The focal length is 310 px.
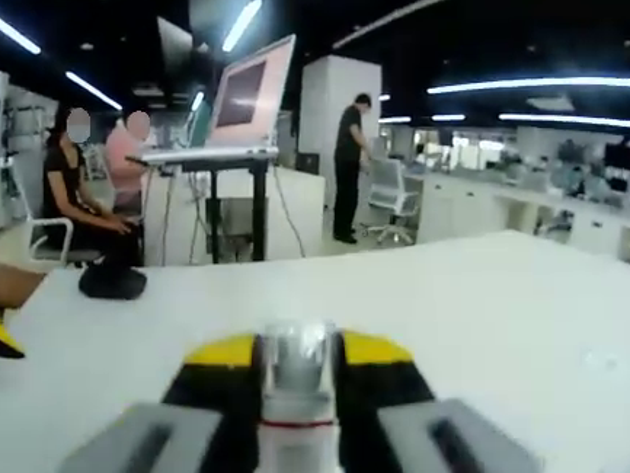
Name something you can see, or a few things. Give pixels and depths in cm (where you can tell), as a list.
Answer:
- tabletop (531, 322): 33.5 cm
- white tube (298, 438)
- raised monitor (248, 96): 63.0 cm
- standing person (351, 166): 328.4 cm

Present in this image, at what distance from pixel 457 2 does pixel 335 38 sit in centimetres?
204.5

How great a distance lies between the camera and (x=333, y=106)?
438.9cm

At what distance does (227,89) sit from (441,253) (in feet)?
2.210

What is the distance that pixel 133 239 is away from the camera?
1414mm

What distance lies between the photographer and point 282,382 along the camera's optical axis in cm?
10.2

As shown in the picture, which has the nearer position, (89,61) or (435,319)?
(435,319)

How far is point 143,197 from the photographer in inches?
62.53

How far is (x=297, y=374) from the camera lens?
0.334 ft

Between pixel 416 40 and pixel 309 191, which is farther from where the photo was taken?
pixel 416 40

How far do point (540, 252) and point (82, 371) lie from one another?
94.0 cm

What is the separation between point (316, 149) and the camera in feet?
15.338

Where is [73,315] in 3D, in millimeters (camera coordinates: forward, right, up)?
(261, -272, -101)

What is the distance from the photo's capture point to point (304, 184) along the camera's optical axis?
2.010 metres

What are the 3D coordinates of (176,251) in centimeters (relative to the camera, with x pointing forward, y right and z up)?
(172.9, -83.8, -10.4)

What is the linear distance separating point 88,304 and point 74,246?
4.235ft

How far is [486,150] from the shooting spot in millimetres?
4119
